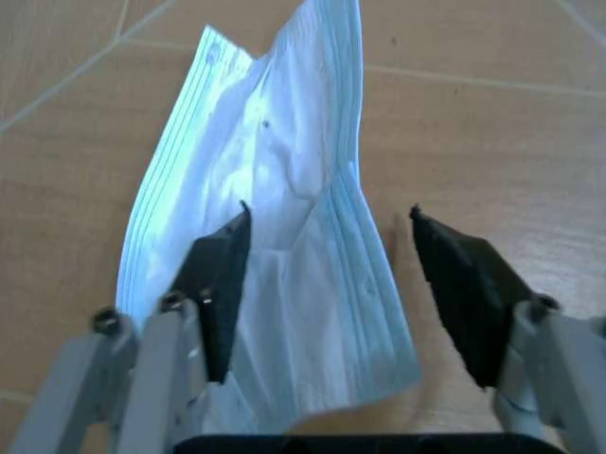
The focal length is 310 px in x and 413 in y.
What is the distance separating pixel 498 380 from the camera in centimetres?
9.4

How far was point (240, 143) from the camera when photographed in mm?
164

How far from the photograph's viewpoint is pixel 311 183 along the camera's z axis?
15.8cm

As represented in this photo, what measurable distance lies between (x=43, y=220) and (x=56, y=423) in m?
0.15

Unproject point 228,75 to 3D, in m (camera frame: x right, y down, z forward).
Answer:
(-0.041, -0.066, 0.173)

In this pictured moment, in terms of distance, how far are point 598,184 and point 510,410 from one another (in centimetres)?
15.3

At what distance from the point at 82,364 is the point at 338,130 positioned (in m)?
0.13

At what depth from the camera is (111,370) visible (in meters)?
0.08

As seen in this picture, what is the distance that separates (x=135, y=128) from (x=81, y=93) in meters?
0.05

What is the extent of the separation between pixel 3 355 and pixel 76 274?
46 millimetres

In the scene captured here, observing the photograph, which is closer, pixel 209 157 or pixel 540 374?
pixel 540 374

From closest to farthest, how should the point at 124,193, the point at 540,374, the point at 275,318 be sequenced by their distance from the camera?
1. the point at 540,374
2. the point at 275,318
3. the point at 124,193

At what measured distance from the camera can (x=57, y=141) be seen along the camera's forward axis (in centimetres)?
19.1

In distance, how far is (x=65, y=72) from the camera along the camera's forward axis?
20.3cm

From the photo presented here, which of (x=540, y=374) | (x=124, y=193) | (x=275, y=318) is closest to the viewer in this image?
(x=540, y=374)

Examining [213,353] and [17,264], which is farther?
[17,264]

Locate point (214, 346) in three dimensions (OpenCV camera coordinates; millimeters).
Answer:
(-27, 27, 94)

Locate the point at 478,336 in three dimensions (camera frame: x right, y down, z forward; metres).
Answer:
(0.057, 0.026, 0.097)

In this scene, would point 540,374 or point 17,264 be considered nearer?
point 540,374

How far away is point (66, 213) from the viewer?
0.18 meters

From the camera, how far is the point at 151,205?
15.1 centimetres

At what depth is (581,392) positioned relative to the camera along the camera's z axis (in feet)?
0.22
